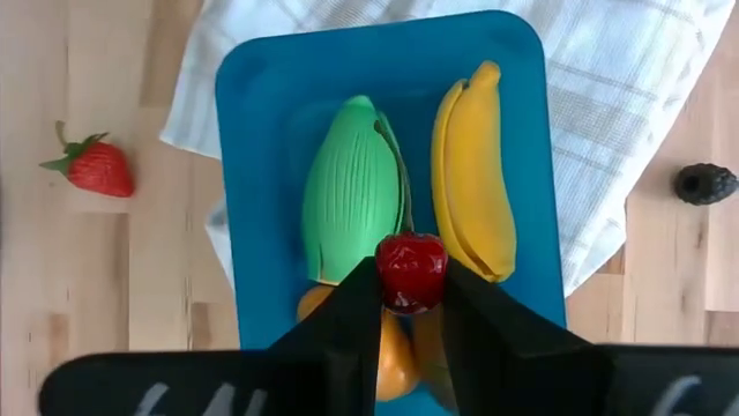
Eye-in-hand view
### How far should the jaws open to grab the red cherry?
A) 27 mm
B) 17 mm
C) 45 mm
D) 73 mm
B

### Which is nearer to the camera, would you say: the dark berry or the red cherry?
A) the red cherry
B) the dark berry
A

